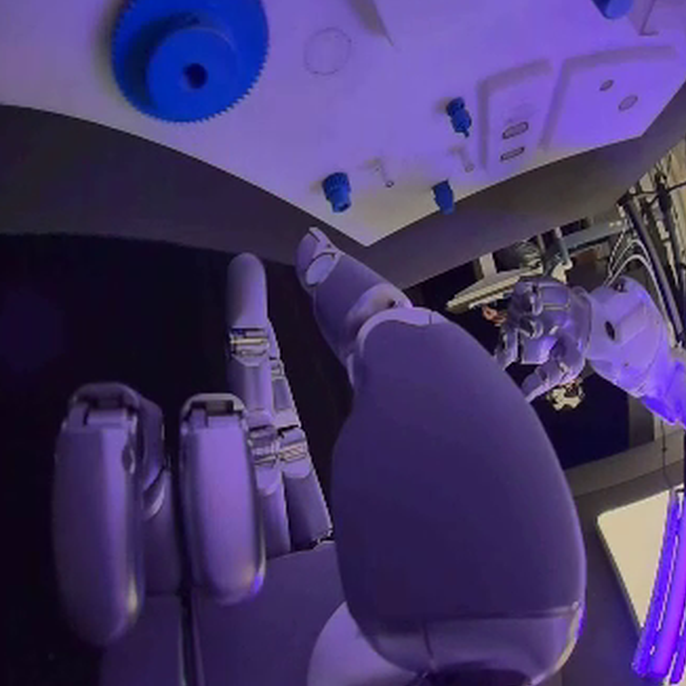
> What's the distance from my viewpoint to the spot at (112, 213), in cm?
15.6 centimeters from the camera.
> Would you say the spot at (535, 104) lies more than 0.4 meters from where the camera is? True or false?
false
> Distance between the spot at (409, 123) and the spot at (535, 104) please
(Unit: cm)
The distance is about 10.7 centimeters.
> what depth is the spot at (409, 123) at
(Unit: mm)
183 millimeters from the camera.
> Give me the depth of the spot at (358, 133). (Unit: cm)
18.3 centimeters, roughly.
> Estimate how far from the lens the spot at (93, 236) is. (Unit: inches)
The spot at (93, 236) sits about 6.4 inches away.
